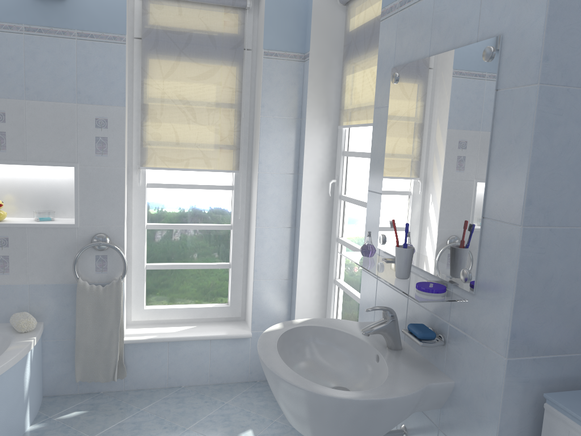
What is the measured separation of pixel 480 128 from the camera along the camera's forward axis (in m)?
1.35

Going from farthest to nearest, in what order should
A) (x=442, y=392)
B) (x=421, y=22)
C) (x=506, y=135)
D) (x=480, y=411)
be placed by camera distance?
(x=421, y=22) > (x=442, y=392) > (x=480, y=411) > (x=506, y=135)

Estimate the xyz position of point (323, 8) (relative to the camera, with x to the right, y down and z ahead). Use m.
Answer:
(0.19, -1.20, 2.88)

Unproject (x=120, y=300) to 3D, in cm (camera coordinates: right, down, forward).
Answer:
(-96, 47, 285)

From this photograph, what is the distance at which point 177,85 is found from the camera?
300cm

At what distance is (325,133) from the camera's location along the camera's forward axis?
300cm

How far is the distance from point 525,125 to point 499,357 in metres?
0.58

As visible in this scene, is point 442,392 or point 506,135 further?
point 442,392

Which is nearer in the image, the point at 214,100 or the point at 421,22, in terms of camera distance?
the point at 421,22

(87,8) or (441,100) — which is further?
(87,8)

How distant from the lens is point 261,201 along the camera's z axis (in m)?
3.06

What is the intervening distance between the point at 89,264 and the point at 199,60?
1354 mm

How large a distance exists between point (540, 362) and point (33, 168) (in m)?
2.73

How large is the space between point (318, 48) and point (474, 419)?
2.20 meters

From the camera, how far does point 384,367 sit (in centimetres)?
159

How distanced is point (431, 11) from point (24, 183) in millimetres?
2393

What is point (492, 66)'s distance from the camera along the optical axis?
4.29 feet

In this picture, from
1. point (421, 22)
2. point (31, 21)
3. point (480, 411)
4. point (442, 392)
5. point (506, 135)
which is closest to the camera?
point (506, 135)

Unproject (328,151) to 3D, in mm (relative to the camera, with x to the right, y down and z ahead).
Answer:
(226, -400, 3018)

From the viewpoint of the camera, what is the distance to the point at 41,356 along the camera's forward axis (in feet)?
9.23

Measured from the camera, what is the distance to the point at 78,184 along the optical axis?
9.12 ft

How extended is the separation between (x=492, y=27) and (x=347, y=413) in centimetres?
109

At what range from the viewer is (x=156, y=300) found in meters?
3.19
